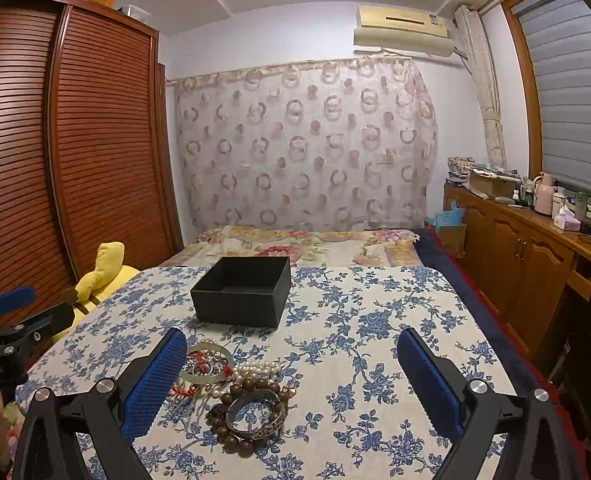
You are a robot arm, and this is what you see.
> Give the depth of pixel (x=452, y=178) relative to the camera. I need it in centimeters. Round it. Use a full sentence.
In this image, the depth of pixel (x=452, y=178) is roughly 195 cm.
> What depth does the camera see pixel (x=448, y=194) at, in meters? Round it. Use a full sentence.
Relative to the camera, pixel (x=448, y=194) sits at a depth of 1.97 m.
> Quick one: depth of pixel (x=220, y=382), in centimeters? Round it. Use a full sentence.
The estimated depth of pixel (x=220, y=382) from the camera is 26 cm.
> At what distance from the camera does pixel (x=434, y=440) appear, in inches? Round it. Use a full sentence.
The distance from the camera to pixel (x=434, y=440) is 6 in.
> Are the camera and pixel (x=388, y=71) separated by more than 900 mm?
Yes
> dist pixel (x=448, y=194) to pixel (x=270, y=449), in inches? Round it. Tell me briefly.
Straight-line distance, pixel (x=448, y=194) to pixel (x=270, y=449): 92 in.
